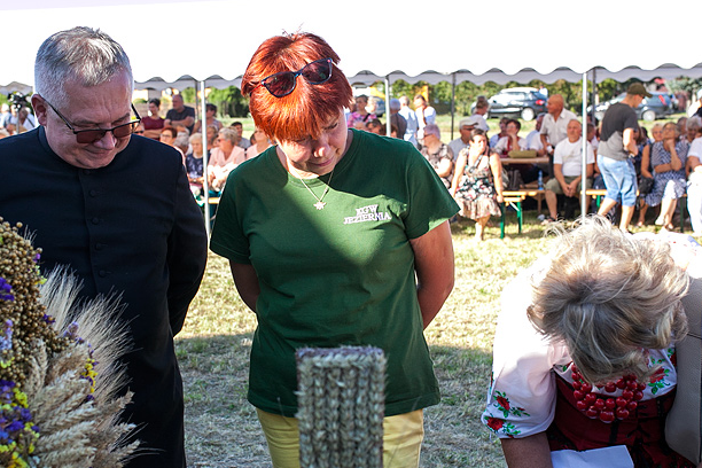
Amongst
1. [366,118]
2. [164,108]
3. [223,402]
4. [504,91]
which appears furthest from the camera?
[504,91]

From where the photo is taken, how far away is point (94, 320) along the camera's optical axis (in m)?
1.66

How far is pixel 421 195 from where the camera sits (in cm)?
245

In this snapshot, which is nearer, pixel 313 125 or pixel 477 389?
pixel 313 125

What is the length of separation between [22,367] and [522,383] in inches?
50.0

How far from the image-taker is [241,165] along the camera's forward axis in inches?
102

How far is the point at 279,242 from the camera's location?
2.39m

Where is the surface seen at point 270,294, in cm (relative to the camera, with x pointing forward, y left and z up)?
(247, 23, -17)

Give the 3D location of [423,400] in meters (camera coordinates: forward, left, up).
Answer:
(2.45, -0.20, -0.46)

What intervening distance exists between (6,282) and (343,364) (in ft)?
1.80

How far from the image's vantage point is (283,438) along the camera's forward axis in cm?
241

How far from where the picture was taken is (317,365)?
1.18m

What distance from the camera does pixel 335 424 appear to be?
1.21 metres

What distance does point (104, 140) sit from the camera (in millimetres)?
2062

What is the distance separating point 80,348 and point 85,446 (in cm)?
18

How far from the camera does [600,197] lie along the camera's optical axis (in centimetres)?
1286

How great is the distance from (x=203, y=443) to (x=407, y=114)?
10.7 m

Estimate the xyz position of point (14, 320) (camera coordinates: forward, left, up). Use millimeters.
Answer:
(1346, 517, -133)

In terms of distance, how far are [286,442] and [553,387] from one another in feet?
2.40

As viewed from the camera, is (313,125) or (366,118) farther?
(366,118)

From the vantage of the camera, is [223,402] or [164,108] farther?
[164,108]

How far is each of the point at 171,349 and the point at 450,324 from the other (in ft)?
17.2

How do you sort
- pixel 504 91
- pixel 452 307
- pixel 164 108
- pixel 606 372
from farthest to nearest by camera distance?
pixel 504 91
pixel 164 108
pixel 452 307
pixel 606 372
